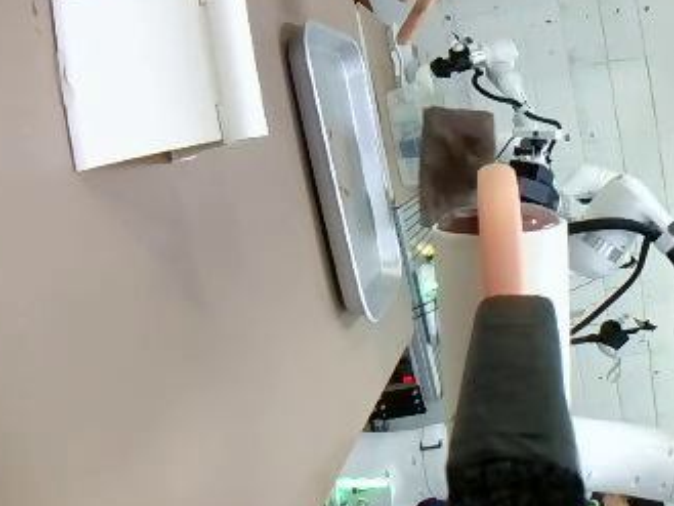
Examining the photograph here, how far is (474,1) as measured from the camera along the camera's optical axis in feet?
12.186

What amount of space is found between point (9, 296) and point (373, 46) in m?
2.056

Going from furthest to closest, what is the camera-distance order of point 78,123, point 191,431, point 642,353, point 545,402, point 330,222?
point 642,353
point 330,222
point 191,431
point 78,123
point 545,402

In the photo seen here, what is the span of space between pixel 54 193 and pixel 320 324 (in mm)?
434

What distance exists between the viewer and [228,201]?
0.600 metres

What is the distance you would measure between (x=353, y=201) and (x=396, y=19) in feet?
10.070

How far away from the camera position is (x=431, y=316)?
86.00 inches

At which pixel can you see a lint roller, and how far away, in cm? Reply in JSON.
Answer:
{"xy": [509, 384], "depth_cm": 11.6}

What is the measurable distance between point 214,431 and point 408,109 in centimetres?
191.8

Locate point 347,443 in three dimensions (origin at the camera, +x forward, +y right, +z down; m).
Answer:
(0.782, 0.008, 0.204)

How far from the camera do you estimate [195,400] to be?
1.605 feet

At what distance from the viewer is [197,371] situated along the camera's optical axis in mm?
501

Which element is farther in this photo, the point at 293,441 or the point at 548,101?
the point at 548,101

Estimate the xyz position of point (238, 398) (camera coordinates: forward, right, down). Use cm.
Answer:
(55.3, -7.6, 10.8)

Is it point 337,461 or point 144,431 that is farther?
point 337,461

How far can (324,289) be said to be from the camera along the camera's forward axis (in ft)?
2.648

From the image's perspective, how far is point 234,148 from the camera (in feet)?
2.054

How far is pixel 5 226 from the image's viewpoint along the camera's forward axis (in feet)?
1.096
